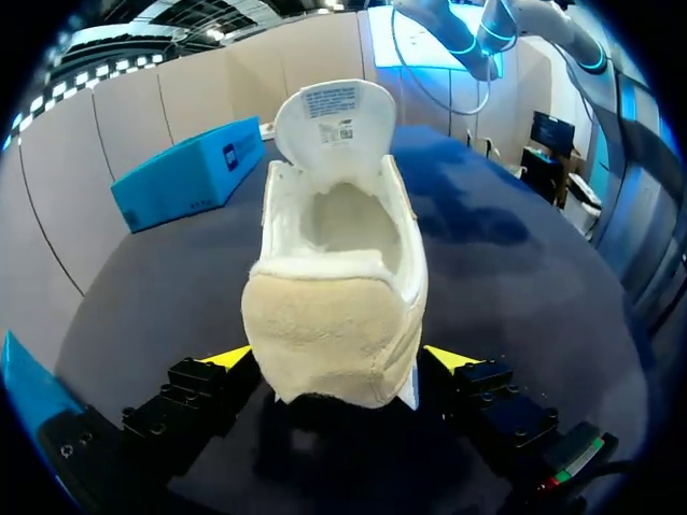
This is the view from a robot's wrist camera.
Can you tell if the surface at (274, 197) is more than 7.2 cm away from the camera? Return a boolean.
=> true
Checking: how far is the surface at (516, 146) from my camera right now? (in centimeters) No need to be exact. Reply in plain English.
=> By my estimate, the surface at (516, 146) is 171 cm from the camera.
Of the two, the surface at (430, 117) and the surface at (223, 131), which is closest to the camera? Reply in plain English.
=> Looking at the surface at (430, 117) and the surface at (223, 131), what sits nearer the lens is the surface at (223, 131).
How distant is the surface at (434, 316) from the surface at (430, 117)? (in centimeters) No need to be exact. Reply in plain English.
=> The vector from the surface at (430, 117) to the surface at (434, 316) has a length of 218 cm.
